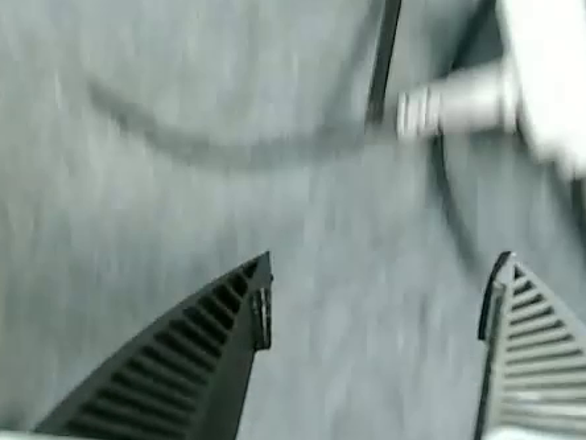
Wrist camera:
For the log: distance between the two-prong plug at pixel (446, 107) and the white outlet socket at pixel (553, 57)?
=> Roughly 1.5 inches.
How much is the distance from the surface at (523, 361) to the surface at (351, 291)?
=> It's about 4.9 inches.
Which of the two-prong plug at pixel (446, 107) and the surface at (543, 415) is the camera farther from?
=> The two-prong plug at pixel (446, 107) is farther.
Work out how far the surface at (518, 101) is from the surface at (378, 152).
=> ~1.9 inches
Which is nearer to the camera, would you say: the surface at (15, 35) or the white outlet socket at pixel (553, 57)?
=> I'd say the white outlet socket at pixel (553, 57).
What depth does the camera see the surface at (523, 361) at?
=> Depth: 3.6 inches.
